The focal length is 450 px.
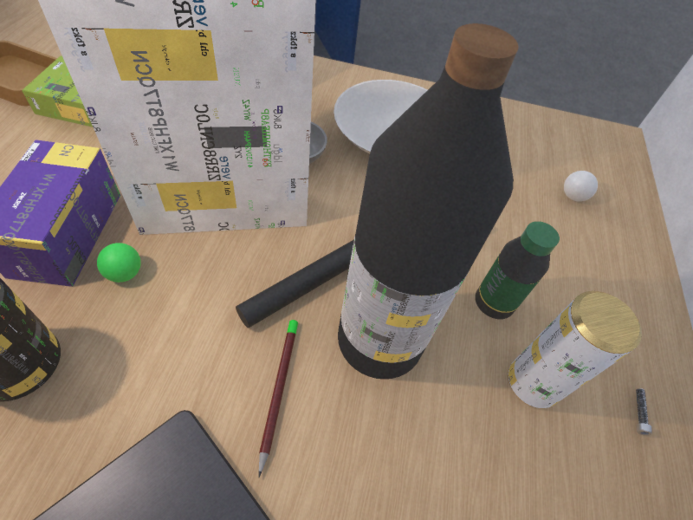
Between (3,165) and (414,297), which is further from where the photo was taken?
(3,165)

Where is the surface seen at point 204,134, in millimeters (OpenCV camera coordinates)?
(-129, -113, 411)

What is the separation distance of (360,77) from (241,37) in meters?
0.415

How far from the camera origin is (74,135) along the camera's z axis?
0.588 meters

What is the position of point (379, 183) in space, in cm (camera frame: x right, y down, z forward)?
(1.9, -4.4, 25.9)

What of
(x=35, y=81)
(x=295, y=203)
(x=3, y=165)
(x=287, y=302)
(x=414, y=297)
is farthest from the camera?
(x=35, y=81)

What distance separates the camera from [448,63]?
21.9cm

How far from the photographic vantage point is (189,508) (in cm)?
34.9

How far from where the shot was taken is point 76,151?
473 millimetres

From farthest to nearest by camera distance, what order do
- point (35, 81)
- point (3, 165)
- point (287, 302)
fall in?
point (35, 81) > point (3, 165) > point (287, 302)

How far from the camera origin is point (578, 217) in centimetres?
59.0

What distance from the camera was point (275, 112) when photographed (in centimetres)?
40.3

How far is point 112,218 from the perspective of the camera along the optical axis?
517 mm

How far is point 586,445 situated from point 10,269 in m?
0.572

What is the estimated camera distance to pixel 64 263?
442 millimetres

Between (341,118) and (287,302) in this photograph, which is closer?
(287,302)

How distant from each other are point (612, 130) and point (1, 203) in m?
0.805

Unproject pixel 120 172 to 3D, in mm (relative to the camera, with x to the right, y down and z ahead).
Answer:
(-214, -83, 431)

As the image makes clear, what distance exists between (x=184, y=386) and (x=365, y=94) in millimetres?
470

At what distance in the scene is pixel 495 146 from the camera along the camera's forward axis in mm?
237

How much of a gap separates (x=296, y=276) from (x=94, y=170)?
0.239m

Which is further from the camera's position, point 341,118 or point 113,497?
point 341,118

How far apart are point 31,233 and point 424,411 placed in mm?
392
